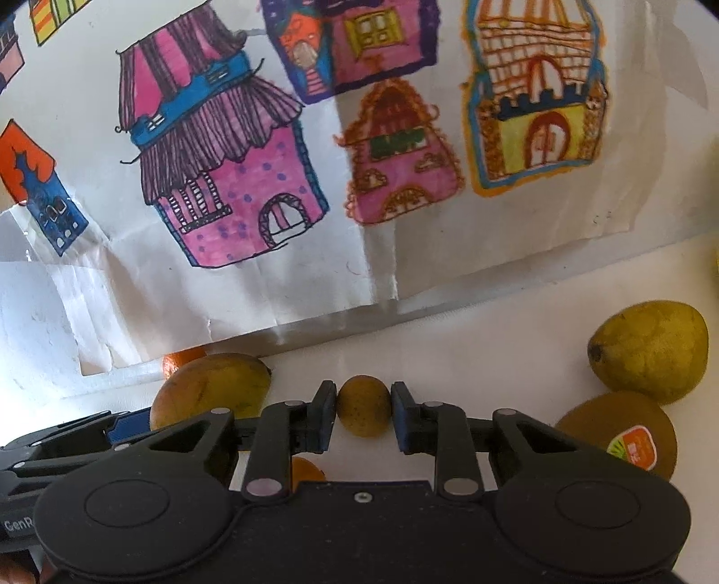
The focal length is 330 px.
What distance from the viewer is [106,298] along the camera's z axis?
0.469 feet

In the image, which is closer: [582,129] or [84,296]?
[582,129]

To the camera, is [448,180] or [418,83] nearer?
[418,83]

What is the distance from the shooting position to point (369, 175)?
12.3 centimetres

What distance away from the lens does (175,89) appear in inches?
3.48

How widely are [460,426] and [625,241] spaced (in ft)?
0.659

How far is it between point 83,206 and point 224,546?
0.517ft

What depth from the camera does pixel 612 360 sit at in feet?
0.389

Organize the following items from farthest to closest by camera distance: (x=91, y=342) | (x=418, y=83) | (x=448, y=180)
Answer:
1. (x=91, y=342)
2. (x=448, y=180)
3. (x=418, y=83)

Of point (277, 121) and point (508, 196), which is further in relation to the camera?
point (508, 196)

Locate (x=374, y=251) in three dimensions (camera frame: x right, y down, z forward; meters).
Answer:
(0.005, -0.026, 0.148)

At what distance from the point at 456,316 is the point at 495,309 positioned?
0.024 metres

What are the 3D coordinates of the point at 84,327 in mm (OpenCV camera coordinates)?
(-165, 11, 148)

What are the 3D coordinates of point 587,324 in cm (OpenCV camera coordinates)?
(13.2, 0.9, 16.6)

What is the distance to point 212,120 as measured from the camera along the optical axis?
0.100 m

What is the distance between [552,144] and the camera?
122 millimetres

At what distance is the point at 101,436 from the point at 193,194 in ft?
0.489

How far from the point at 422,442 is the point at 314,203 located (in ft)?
0.320

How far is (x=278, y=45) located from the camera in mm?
85

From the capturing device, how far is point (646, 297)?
164 millimetres

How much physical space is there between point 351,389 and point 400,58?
129 mm

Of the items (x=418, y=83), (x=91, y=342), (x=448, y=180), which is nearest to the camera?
(x=418, y=83)

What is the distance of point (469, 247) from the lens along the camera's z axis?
156mm
